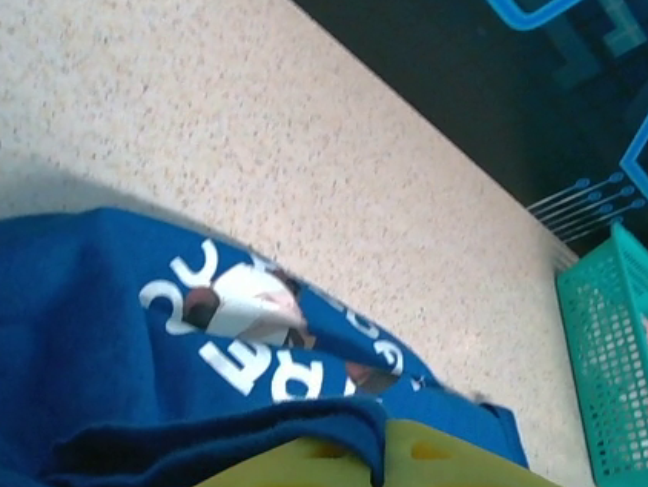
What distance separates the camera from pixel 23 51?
0.342m

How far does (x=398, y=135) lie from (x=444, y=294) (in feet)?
0.571

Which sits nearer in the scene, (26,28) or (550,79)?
(26,28)

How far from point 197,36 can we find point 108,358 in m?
0.281

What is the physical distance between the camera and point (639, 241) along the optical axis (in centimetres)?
86.8

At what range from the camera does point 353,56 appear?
614mm

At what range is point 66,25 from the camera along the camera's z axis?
1.212 ft

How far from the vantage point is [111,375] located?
25.7 cm

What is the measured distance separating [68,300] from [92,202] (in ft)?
0.289

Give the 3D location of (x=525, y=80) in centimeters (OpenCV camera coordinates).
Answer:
(21.9, -17.7, 63.0)

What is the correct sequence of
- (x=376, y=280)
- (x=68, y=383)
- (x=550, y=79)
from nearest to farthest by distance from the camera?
(x=68, y=383) → (x=376, y=280) → (x=550, y=79)

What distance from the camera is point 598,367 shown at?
69.8 centimetres

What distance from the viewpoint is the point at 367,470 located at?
2.90 inches

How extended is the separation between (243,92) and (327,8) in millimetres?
166

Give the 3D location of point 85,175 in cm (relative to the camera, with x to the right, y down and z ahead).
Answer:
(-13.2, -3.8, 34.2)

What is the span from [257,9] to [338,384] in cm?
33.2

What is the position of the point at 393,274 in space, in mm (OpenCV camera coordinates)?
(62, 27, 525)

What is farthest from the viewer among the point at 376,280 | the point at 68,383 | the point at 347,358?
the point at 376,280

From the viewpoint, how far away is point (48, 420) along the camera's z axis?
0.245m

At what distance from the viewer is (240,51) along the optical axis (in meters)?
0.482

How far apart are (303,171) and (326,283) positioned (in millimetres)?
95

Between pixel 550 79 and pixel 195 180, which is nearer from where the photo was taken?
pixel 195 180

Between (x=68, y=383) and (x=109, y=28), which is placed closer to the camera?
(x=68, y=383)
